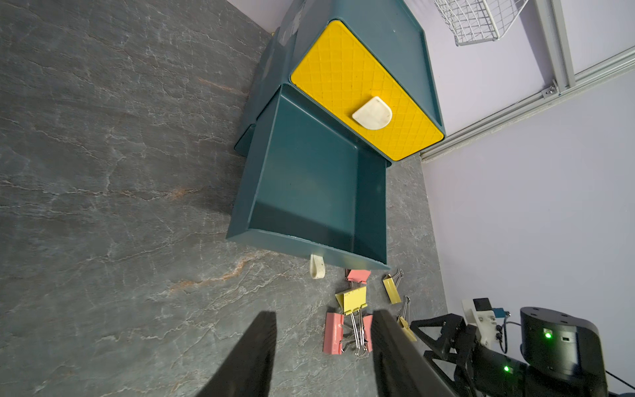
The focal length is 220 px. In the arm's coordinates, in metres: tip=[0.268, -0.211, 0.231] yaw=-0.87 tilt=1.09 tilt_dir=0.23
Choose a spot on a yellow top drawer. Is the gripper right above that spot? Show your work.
Yellow top drawer: pixel (338, 75)
Going straight down, the gripper lands at: (188, 313)
Offset right in the image ~ 0.038 m
Offset up in the image ~ 0.193 m
Image right, in the arm's axes = (cos(yaw), sin(yaw)) = (cos(-0.87), sin(-0.87)) = (0.645, -0.764)
Image up, in the arm's axes = (-sin(yaw), cos(yaw)) = (0.764, 0.645)
Move = offset right * image right + offset up * image up = 0.038 * (0.645, -0.764) + 0.193 * (0.764, 0.645) = (0.172, 0.095) m
New position = tip + move = (0.268, -0.211) + (0.172, 0.095) = (0.440, -0.116) m
Length of the move = sqrt(0.172**2 + 0.095**2) = 0.196 m
Lined up (within 0.02 m)? 0.196 >= 0.02, so no
